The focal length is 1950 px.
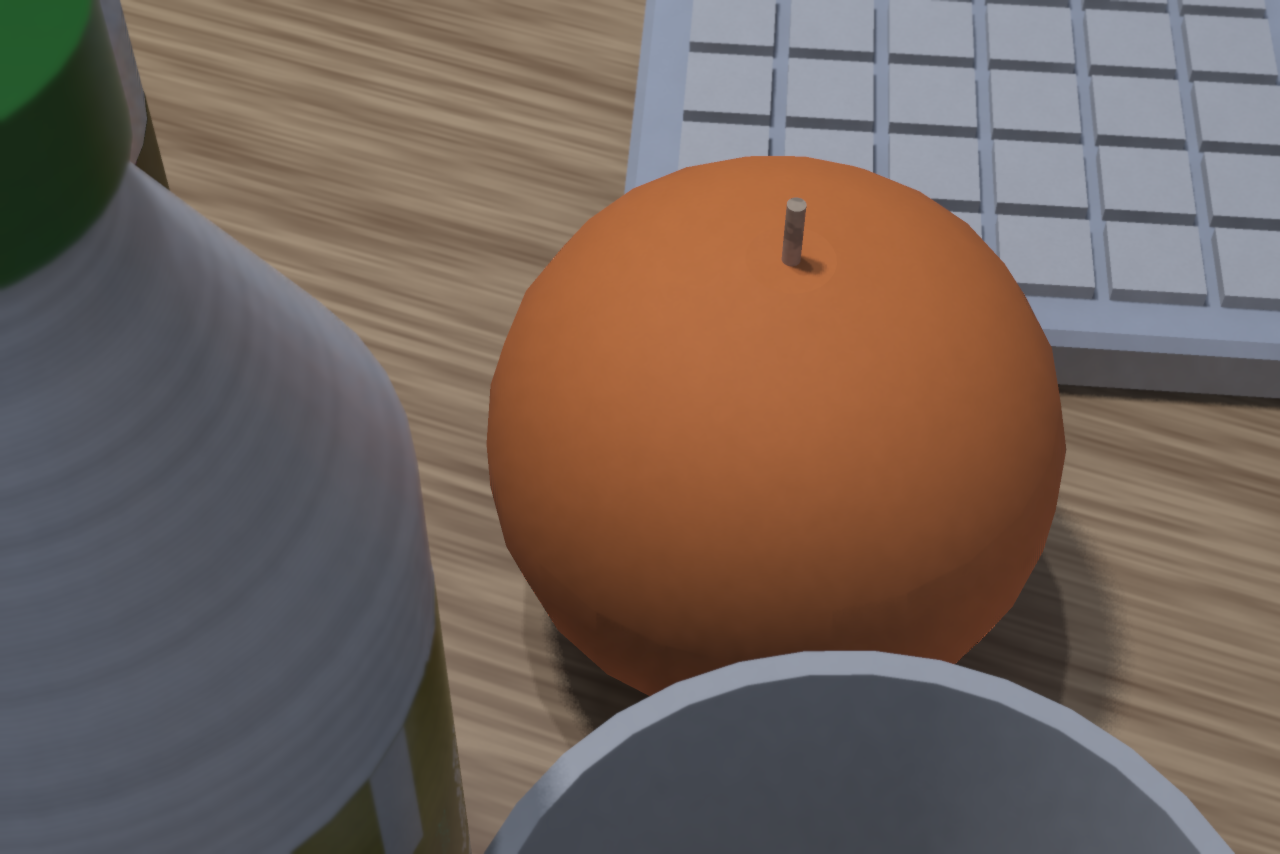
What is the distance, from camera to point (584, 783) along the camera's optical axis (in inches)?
8.06

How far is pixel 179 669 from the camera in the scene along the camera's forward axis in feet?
0.490

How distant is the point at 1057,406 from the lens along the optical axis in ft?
0.883

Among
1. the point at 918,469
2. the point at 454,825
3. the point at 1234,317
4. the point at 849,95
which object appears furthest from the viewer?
the point at 849,95

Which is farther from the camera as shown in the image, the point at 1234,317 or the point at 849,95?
the point at 849,95

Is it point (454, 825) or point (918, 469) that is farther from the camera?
point (918, 469)

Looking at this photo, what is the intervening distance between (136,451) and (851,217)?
13.9 cm

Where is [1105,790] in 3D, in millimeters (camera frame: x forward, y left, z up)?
(207, -49, -39)

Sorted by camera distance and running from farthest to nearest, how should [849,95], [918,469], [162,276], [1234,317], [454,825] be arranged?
[849,95], [1234,317], [918,469], [454,825], [162,276]

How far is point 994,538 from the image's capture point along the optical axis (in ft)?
0.842

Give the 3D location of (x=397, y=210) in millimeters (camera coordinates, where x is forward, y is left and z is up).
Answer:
(367, 46, 41)

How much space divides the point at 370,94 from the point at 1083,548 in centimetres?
16.6

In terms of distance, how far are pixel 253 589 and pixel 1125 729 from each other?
0.185 m

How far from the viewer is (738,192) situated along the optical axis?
265 millimetres

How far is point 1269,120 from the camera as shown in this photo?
14.14 inches

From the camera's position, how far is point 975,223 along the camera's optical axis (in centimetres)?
34.2

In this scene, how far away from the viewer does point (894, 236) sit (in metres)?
0.261

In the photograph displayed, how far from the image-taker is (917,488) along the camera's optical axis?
24.8 cm

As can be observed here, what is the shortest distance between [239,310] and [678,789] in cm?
8.9

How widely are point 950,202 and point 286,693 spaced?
0.713ft

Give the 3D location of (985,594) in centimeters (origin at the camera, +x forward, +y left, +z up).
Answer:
(26.1, -4.6, -2.2)

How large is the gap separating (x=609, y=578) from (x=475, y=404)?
89mm

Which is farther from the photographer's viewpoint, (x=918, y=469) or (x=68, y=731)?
(x=918, y=469)
